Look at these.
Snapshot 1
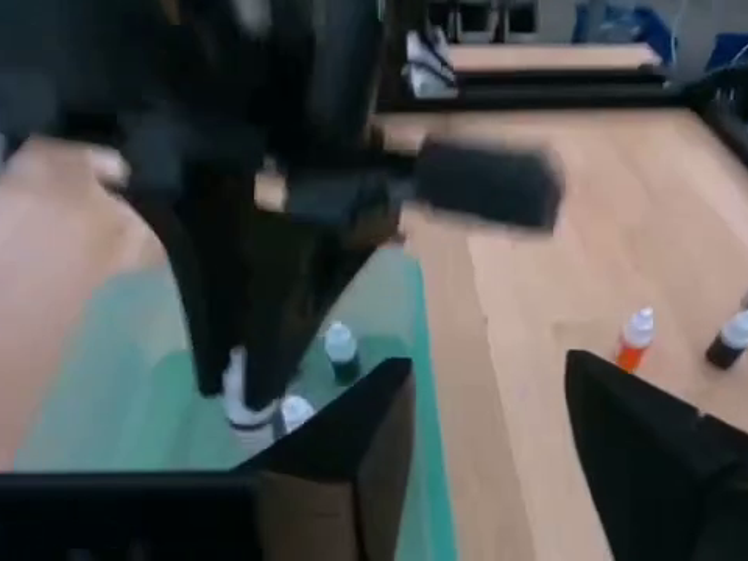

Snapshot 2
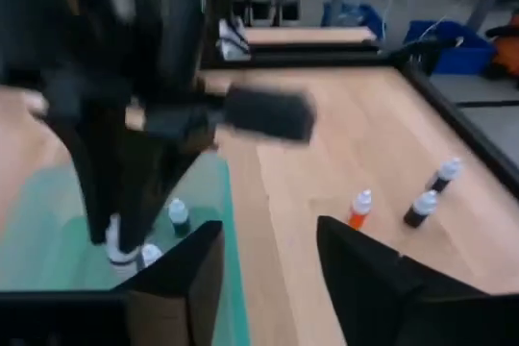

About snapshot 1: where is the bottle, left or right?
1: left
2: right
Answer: 2
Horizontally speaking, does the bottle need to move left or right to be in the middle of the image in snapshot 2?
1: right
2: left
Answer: 2
